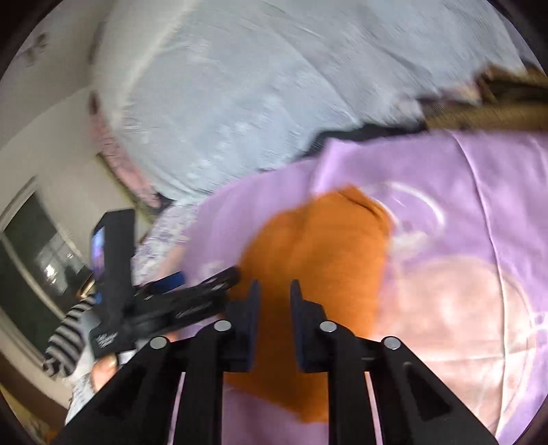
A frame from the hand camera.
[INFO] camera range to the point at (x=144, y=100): 55.7 cm
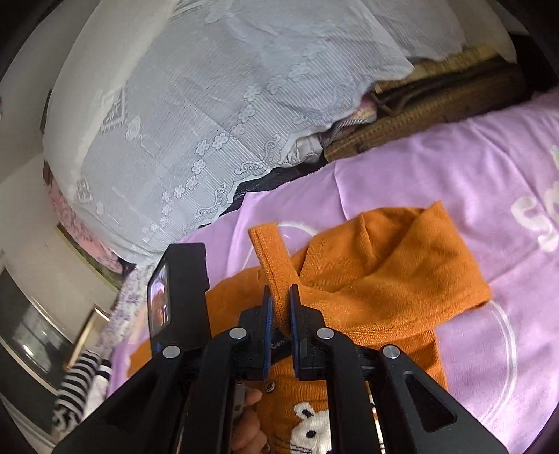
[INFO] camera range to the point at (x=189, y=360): 6.6 cm
